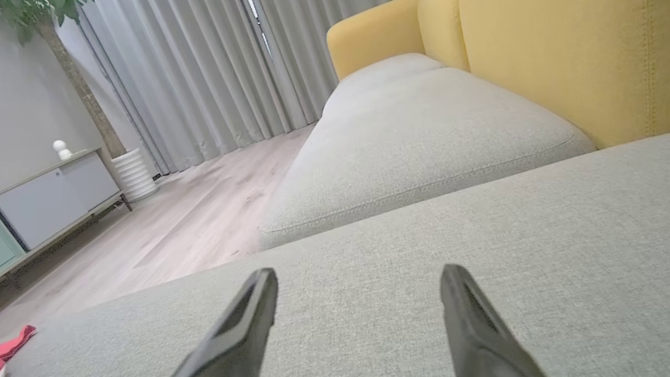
The z-distance from the camera to the point at [36, 157] is 9.4 feet.
The point at [411, 88] is at a depth of 4.1 feet.
In the comparison between the point at [364, 108] and the point at [616, 262], the closer to the camera is the point at [616, 262].
As far as I can tell, the point at [15, 261] is 6.9 feet from the camera.
The point at [9, 6] sits 9.4 feet from the camera.
The point at [51, 147] appears at a camera distance of 9.9 feet.
The distance separating the point at [9, 6] and the point at [36, 157] is roughly 3.2 feet.
The segment joining the point at [15, 261] and the point at [616, 262] has a length of 8.6 feet.
